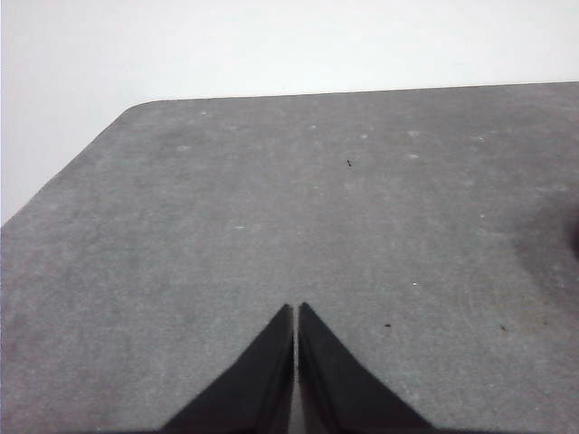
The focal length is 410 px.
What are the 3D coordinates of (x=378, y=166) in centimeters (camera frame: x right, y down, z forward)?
(9.2, -5.7, 46.1)

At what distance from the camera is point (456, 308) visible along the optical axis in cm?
27.8

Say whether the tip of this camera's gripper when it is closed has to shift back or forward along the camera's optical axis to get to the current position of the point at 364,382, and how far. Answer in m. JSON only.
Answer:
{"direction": "back", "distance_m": 0.044}

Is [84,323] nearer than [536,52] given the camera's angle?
Yes

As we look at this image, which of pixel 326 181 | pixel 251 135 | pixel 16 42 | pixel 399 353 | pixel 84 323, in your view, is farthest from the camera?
pixel 16 42

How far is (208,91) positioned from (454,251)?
510 millimetres

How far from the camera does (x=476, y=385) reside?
23.0 cm

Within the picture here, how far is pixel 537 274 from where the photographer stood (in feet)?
0.995

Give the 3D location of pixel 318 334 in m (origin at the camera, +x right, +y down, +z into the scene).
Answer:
(0.006, 0.029, 0.100)

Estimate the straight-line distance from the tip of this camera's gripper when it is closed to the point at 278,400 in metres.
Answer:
0.035

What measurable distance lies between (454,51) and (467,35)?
28 millimetres

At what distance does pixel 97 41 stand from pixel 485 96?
2.012ft

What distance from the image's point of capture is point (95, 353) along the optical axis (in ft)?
0.856

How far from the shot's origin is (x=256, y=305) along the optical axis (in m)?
0.289

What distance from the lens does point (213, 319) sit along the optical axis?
28.0cm

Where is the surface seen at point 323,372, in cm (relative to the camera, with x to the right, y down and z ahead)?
(0.5, 3.1, 8.3)

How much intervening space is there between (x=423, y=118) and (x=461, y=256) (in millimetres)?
309

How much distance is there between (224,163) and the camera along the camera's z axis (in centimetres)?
48.5

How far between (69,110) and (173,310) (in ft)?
1.857

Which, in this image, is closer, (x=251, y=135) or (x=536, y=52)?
(x=251, y=135)

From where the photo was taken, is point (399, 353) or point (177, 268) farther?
point (177, 268)

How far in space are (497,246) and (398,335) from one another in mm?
131

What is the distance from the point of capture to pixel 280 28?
0.640 metres

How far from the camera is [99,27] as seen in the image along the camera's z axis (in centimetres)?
63.6

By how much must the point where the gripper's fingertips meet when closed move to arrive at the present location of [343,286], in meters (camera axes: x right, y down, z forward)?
(0.034, 0.021, 0.178)

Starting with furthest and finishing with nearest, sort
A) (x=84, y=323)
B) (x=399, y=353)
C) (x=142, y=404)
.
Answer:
(x=84, y=323)
(x=399, y=353)
(x=142, y=404)

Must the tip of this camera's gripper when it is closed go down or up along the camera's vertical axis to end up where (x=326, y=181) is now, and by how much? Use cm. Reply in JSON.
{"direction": "up", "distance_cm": 6.8}
